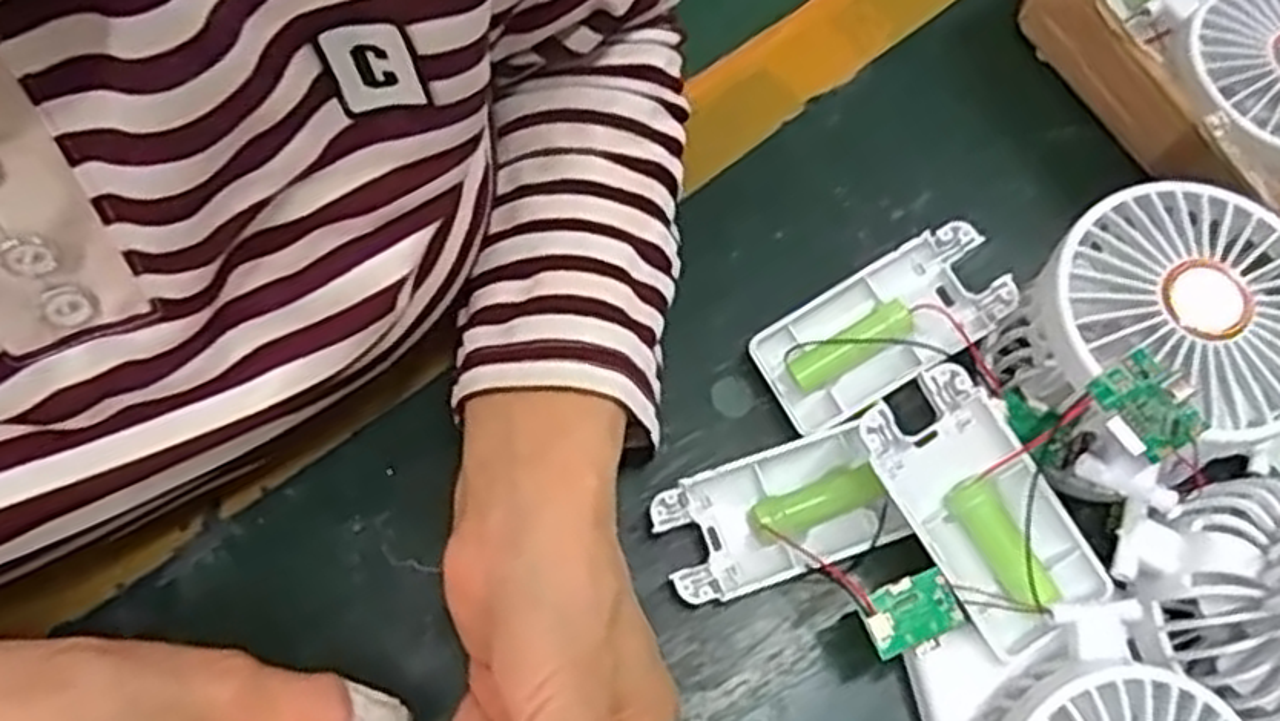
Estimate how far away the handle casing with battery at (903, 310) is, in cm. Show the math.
Edges: (785, 414), (1012, 275)
Real size ≈ 10.0 cm
Size in pixels = √((1012 − 785)² + (414 − 275)²) = 266 px
Focal length ≈ 1020 px
Distance = focal length × real size / size in pixels = 1020 × 10.0 / 266 = 38.3 cm
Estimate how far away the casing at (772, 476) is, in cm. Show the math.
Edges: (668, 579), (890, 499)
Real size ≈ 8.5 cm
Size in pixels = √((890 − 668)² + (579 − 499)²) = 236 px
Distance = focal length × real size / size in pixels = 1020 × 8.5 / 236 = 36.7 cm
